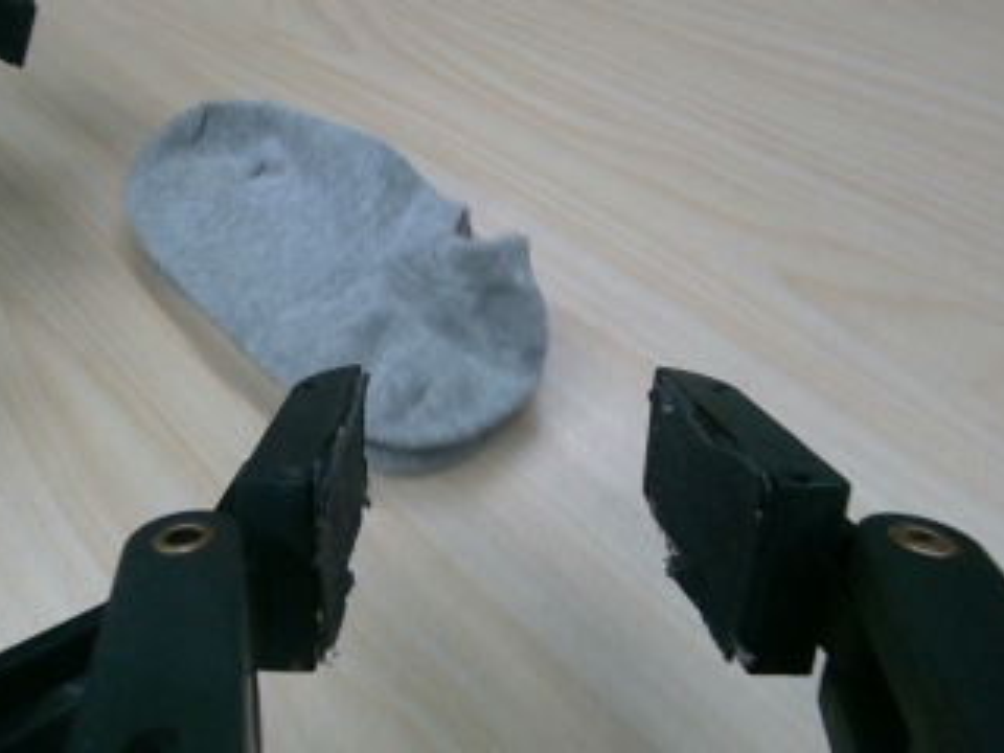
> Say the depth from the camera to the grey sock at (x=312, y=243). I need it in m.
Around 0.216 metres.
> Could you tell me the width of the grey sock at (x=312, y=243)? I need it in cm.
Around 7.8 centimetres.
